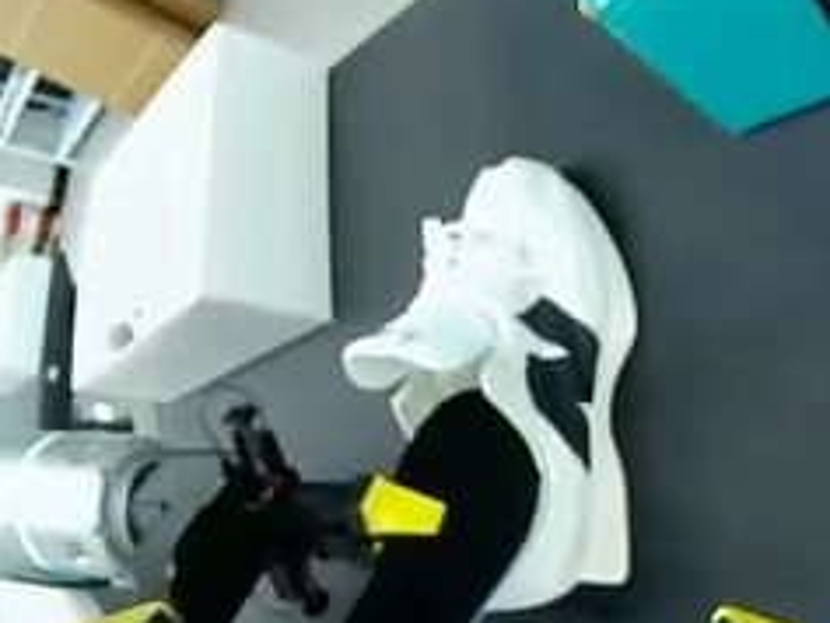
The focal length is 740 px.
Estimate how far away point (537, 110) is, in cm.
54.2
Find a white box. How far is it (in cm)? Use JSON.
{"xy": [204, 271], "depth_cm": 60.0}
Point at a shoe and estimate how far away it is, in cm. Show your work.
Position in the image: (523, 313)
Edges: (428, 221), (629, 553)
Size in the image = sqrt((629 - 428)**2 + (553 - 221)**2) = 388 px
Real size ~ 24.4 cm
Distance from the camera = focal length * real size / size in the image = 740 * 24.4 / 388 = 46.5 cm
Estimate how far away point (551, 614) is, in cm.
46.6
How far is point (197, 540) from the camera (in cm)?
37.5
